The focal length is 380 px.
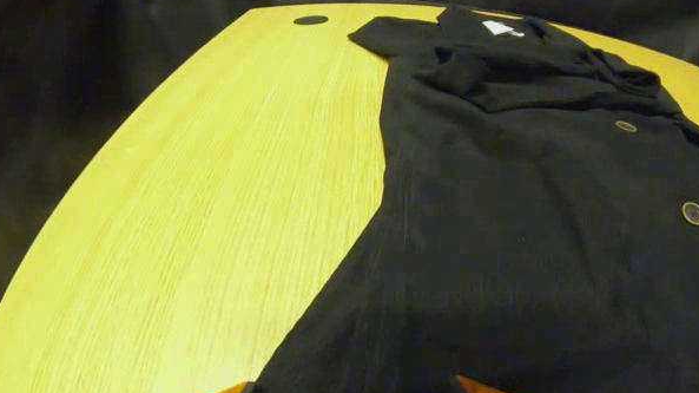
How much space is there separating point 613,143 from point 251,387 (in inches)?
12.15

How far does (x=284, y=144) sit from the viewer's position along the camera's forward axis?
0.846ft

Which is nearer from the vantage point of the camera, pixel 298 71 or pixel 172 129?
pixel 172 129

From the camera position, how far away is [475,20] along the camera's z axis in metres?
0.432

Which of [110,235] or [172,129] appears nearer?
[110,235]

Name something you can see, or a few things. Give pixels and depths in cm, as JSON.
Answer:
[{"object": "garment", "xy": [535, 273], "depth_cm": 16.3}]

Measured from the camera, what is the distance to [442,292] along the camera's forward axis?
0.157 meters

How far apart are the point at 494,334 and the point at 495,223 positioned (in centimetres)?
7.1

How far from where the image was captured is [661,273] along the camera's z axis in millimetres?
153

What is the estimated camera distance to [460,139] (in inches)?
9.68

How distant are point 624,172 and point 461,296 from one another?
17.6 centimetres

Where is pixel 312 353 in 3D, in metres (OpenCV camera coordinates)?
(-0.015, 0.072, 0.140)

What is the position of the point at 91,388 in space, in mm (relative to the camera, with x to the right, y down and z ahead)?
(-123, 99, 122)

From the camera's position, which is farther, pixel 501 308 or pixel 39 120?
pixel 39 120

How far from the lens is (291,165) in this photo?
24.0 centimetres

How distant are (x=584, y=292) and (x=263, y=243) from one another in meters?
0.168

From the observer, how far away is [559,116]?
10.65 inches

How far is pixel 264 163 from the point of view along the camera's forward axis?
24.2 cm
